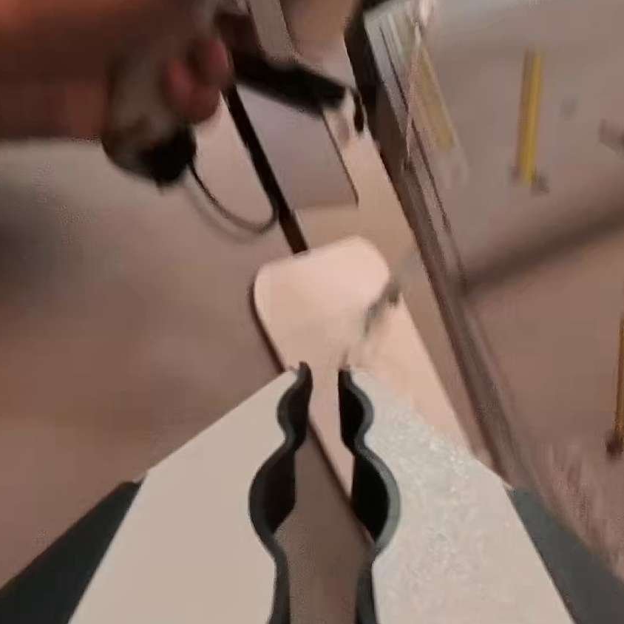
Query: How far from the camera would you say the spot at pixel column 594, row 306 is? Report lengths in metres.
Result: 0.276
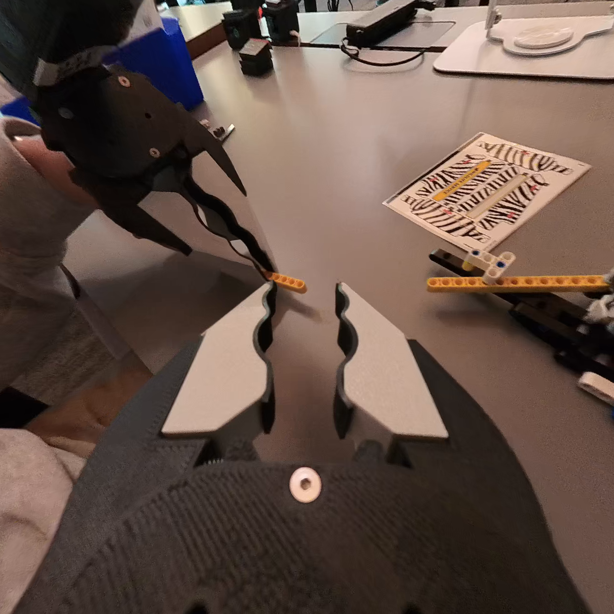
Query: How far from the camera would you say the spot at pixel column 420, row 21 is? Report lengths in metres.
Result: 0.472
